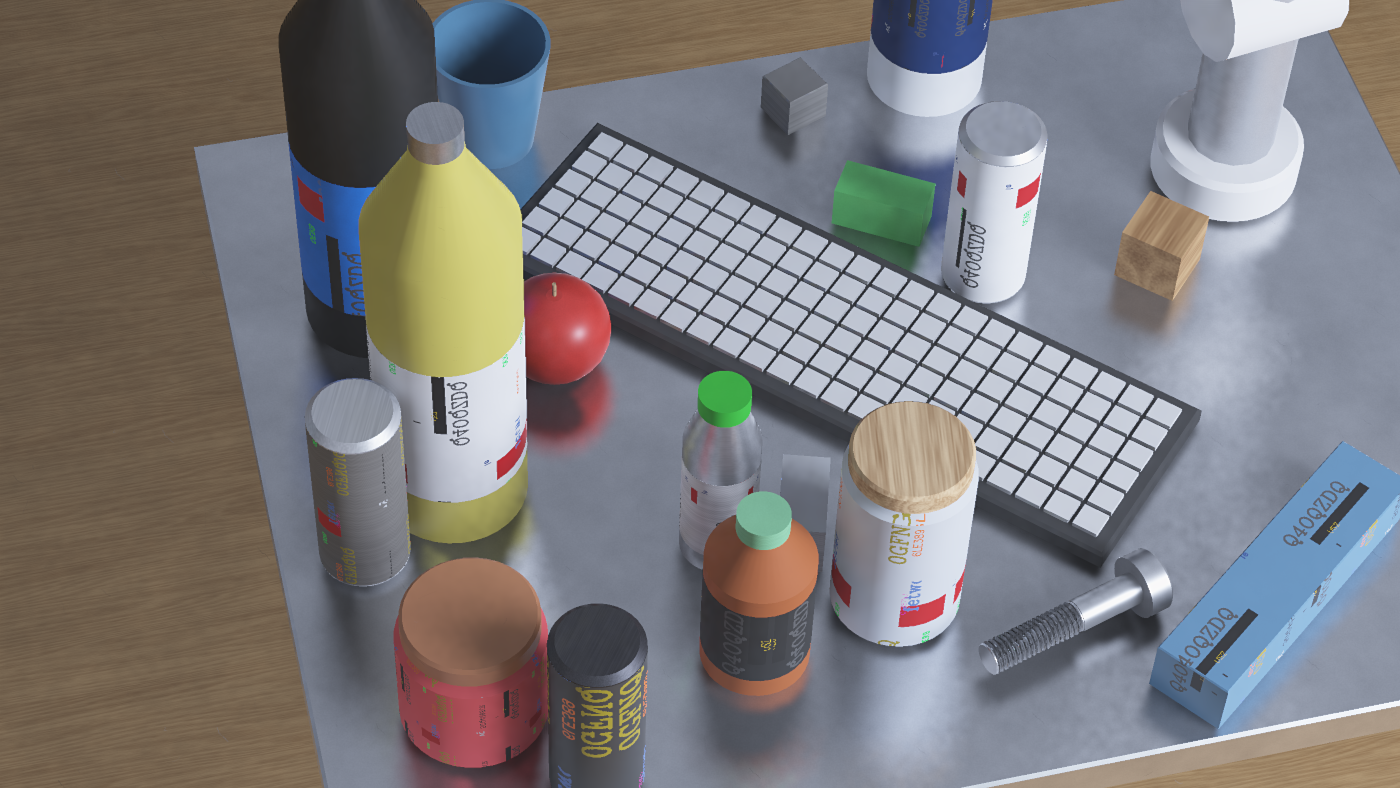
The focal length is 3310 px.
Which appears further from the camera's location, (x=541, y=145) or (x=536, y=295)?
(x=541, y=145)

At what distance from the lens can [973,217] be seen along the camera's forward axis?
1.999 m

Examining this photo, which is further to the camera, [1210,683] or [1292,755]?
[1292,755]

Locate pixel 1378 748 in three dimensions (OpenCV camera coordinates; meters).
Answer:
(0.532, 0.278, 2.598)

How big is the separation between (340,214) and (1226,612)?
0.557 metres

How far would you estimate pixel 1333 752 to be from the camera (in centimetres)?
259.4

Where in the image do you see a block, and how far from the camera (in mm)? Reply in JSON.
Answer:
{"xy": [883, 203], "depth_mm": 2069}

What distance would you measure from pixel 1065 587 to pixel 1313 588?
0.143 m

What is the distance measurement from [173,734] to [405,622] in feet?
2.763

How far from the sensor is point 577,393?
2.008m

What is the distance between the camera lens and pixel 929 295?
2041 mm

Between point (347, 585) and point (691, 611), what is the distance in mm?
200

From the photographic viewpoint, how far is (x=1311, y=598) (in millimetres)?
1883

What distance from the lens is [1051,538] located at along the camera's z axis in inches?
76.43

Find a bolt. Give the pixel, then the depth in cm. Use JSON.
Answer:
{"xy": [1085, 611], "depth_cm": 188.4}

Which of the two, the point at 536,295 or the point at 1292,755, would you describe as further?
the point at 1292,755

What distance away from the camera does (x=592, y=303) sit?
6.495 feet

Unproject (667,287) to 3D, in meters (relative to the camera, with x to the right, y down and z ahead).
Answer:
(-0.020, -0.066, 2.040)

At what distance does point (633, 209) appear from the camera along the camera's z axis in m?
2.079
